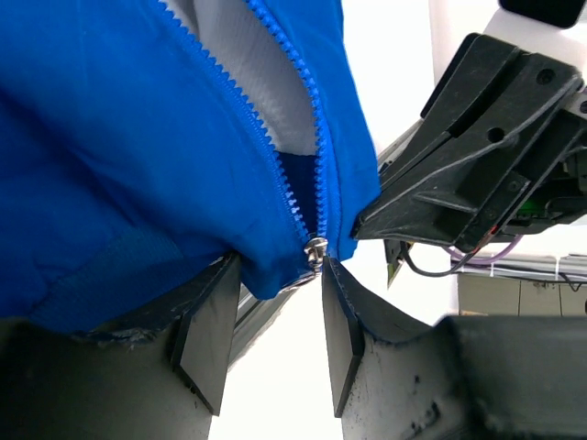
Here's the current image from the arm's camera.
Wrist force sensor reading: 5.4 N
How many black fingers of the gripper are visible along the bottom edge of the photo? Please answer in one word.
Two

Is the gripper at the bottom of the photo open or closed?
The gripper is open, with a gap between its fingertips.

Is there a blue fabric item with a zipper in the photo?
Yes, a blue fabric item with a zipper is visible.

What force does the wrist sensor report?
The wrist sensor reports a force of 5.4 N.

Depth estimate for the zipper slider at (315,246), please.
Approx. 5.8 in.

